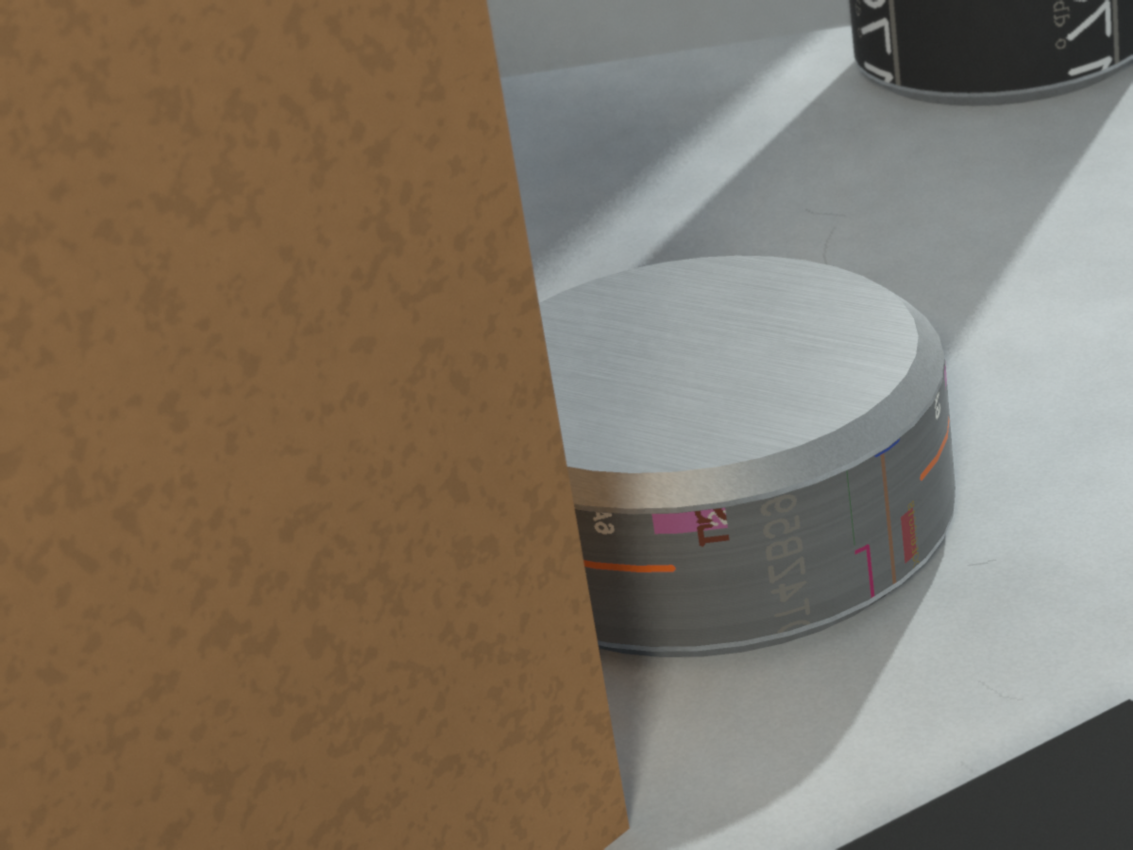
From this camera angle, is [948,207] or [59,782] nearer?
[59,782]

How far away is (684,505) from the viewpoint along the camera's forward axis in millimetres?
353

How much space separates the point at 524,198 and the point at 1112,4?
0.147m

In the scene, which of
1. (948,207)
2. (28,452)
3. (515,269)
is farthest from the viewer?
(948,207)

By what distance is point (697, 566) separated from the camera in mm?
358

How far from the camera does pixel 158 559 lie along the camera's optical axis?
0.260 metres

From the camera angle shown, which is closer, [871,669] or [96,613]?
[96,613]

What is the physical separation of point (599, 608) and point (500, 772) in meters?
0.060

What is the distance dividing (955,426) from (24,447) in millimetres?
222

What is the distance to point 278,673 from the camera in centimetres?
27.8

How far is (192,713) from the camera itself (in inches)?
10.60

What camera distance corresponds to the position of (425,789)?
30.2 centimetres

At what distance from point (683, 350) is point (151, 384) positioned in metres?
0.152

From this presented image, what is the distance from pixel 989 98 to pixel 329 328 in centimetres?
31.6

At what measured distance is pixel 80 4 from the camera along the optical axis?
235 millimetres

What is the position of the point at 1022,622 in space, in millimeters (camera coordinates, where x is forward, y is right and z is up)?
(366, 73, -32)

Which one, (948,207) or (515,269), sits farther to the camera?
(948,207)

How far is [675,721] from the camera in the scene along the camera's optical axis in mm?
357

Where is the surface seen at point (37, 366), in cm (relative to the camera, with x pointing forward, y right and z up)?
(24.2, -5.6, 0.6)

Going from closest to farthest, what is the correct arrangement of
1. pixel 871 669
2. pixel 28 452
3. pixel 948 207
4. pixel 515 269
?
1. pixel 28 452
2. pixel 515 269
3. pixel 871 669
4. pixel 948 207

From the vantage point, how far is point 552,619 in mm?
312

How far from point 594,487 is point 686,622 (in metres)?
0.027

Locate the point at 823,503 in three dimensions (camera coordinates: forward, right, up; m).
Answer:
(0.357, 0.040, -0.012)
